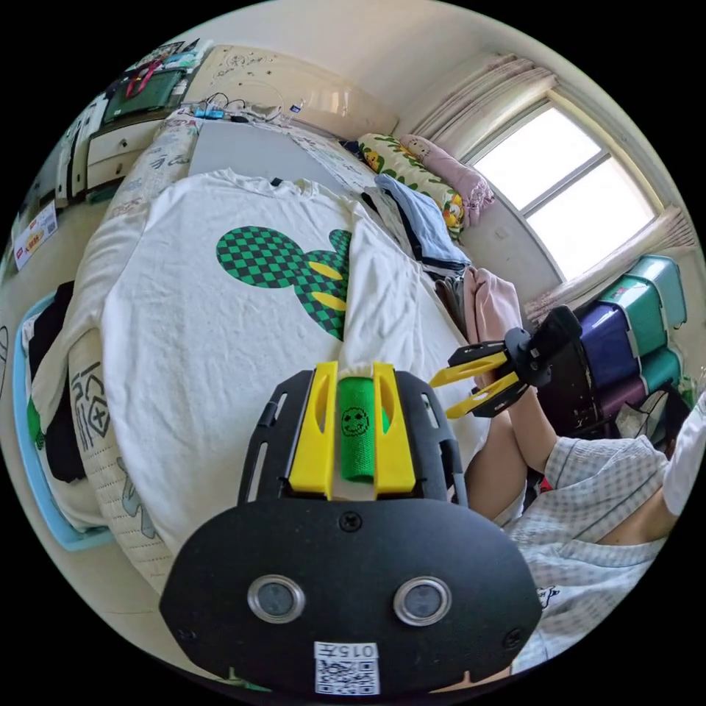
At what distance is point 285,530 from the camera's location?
42 mm

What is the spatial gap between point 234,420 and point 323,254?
268 mm

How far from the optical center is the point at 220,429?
13.2 cm

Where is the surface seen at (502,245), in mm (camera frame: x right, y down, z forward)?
(1223, -960, 1300)

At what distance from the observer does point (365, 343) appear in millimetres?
244

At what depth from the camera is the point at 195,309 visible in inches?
6.22

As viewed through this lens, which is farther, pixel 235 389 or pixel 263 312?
pixel 263 312

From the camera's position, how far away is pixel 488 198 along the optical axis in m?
1.074

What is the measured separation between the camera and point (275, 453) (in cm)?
6.9

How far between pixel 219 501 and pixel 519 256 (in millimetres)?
2065

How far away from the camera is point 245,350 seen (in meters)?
0.171

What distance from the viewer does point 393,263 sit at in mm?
409

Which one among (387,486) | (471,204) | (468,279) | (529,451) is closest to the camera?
(387,486)

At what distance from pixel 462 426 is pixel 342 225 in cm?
45.9

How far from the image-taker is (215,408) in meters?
0.136

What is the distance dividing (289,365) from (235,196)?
33.1 cm

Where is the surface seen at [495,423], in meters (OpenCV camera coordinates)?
(0.333, 0.152, 0.413)

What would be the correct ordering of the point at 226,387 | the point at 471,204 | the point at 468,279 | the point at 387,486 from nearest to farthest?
1. the point at 387,486
2. the point at 226,387
3. the point at 468,279
4. the point at 471,204

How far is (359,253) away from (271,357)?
264 millimetres

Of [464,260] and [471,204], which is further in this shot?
[471,204]

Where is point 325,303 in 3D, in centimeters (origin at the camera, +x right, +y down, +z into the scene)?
(-3.9, -7.1, 25.0)

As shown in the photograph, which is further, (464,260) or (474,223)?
(474,223)

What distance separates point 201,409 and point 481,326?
0.553m
